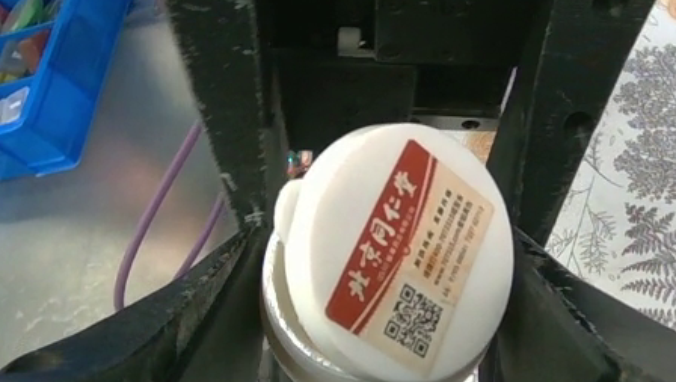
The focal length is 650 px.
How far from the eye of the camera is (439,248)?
10.5cm

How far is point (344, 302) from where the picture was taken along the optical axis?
0.103 metres

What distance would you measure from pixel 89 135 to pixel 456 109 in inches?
23.83

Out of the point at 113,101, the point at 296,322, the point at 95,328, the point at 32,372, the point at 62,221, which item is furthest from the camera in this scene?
the point at 113,101

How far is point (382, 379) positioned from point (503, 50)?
96mm

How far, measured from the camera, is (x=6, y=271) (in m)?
0.667

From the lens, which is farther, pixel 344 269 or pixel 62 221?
pixel 62 221

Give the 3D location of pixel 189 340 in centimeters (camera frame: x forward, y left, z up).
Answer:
(9.0, 2.0, -2.0)

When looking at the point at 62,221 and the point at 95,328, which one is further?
the point at 62,221

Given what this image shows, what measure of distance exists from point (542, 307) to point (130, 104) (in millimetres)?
689

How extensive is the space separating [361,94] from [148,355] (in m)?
0.121

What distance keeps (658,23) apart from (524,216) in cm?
44.7

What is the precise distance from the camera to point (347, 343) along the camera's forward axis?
0.104m

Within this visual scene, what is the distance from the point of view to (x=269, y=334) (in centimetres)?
11.9

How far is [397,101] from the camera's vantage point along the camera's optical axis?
7.44 inches

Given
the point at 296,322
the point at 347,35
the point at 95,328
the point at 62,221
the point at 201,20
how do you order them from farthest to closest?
the point at 62,221
the point at 347,35
the point at 201,20
the point at 296,322
the point at 95,328

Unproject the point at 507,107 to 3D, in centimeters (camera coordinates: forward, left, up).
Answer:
(16.3, -4.3, 2.1)

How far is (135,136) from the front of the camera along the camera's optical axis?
695mm

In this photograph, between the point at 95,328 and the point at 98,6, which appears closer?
the point at 95,328

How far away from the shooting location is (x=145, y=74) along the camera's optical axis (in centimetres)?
74.3

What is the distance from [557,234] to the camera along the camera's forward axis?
470mm

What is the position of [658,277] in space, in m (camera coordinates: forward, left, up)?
(0.428, -0.216, -0.058)

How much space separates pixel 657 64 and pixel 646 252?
0.545ft
